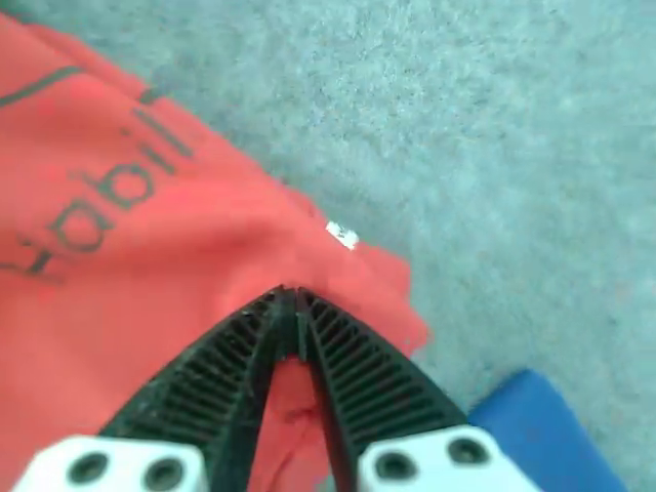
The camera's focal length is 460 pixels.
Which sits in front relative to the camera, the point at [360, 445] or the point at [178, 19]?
The point at [360, 445]

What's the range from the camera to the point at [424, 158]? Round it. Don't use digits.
Sixteen centimetres

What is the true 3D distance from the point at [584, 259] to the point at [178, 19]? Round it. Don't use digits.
Seventeen centimetres

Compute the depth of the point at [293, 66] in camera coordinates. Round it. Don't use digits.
Fifteen centimetres

